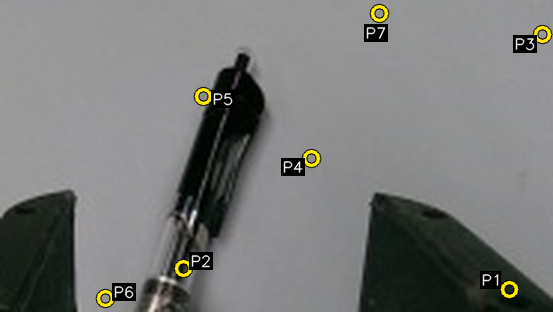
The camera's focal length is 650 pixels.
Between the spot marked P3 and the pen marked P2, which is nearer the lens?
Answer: The pen marked P2
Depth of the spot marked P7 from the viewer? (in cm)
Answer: ~21.3 centimetres
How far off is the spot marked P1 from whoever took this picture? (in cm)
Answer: ~7.7 centimetres
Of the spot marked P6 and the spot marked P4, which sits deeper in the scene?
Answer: The spot marked P4
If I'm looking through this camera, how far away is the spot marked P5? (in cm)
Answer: ~19.4 centimetres
